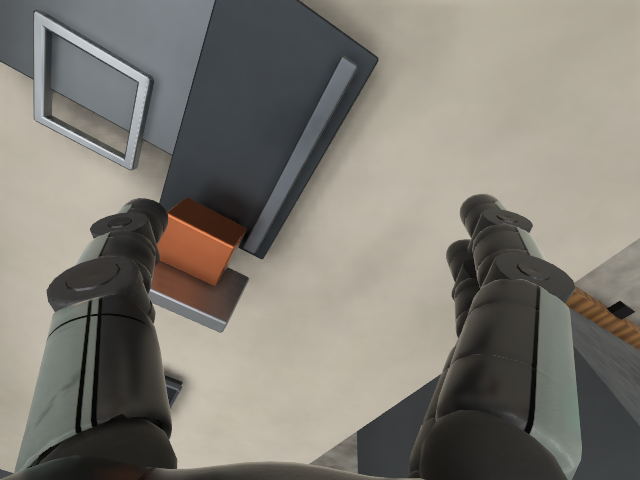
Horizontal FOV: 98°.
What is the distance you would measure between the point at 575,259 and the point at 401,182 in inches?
6.94

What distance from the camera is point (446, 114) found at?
199mm

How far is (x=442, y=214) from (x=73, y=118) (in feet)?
1.039

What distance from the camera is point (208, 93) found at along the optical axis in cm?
18.6

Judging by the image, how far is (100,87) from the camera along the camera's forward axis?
192 millimetres

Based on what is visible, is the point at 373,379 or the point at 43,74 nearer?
the point at 43,74

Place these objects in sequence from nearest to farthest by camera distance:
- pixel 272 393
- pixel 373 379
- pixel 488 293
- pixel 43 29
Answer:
pixel 488 293, pixel 43 29, pixel 373 379, pixel 272 393

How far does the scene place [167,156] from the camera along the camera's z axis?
9.24 inches

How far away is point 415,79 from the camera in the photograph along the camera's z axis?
0.190 m

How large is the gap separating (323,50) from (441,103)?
0.090 metres

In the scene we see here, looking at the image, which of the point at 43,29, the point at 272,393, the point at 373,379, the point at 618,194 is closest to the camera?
the point at 43,29

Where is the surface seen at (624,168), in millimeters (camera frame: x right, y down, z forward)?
(227, -53, 206)

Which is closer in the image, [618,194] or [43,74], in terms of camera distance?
[43,74]

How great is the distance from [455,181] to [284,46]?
15.8cm

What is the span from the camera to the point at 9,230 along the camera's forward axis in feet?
0.961

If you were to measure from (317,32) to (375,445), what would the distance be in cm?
151.3

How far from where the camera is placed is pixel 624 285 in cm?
115.1

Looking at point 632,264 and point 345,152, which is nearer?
point 345,152

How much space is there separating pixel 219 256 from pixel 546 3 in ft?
0.858

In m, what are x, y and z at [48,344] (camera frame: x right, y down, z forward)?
(-0.059, 0.023, 0.060)

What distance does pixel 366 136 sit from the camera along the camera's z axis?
0.212 meters

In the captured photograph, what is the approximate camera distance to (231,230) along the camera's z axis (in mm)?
211

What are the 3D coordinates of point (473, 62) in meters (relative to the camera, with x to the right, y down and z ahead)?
(0.101, -0.117, 0.182)
